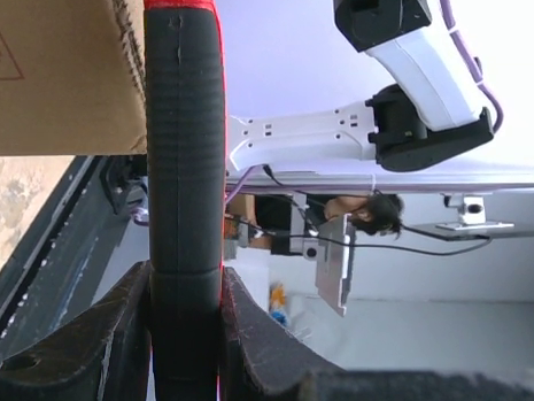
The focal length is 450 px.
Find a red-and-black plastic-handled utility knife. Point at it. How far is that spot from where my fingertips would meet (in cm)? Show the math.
Where the fingertips would meet: at (184, 269), depth ≈ 14.8 cm
Red-and-black plastic-handled utility knife: at (185, 79), depth ≈ 9.1 cm
Ahead = object depth - fingertip depth = 9.1 - 14.8 = -5.7 cm
Right of the fingertips ≈ 0.3 cm
Down from the fingertips ≈ -4.8 cm
Total distance = sqrt(ahead^2 + right^2 + down^2) = sqrt((-5.7)^2 + 0.3^2 + (-4.8)^2) = 7.5 cm
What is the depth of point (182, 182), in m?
0.099
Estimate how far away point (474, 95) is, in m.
0.439
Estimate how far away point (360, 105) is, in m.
0.546
